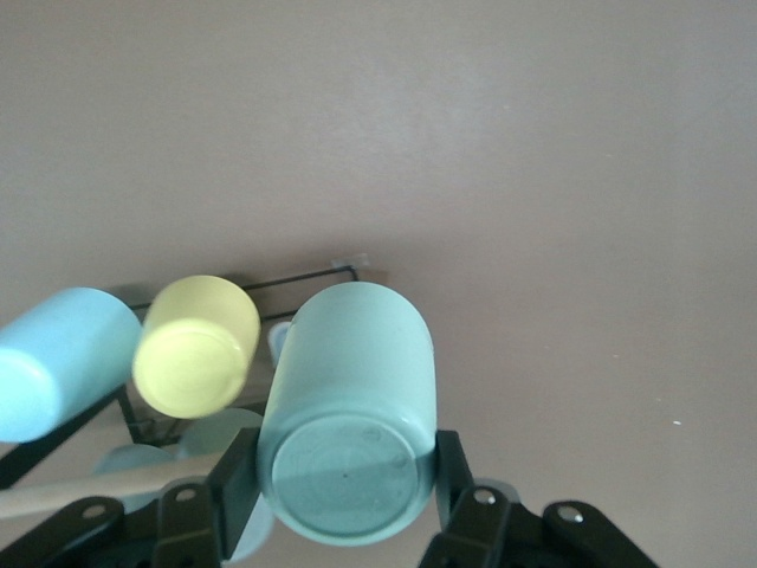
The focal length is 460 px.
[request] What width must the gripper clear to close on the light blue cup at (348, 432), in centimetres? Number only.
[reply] 5
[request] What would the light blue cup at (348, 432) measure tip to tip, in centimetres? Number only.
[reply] 11
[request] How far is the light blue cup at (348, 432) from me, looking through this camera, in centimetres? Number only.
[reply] 13
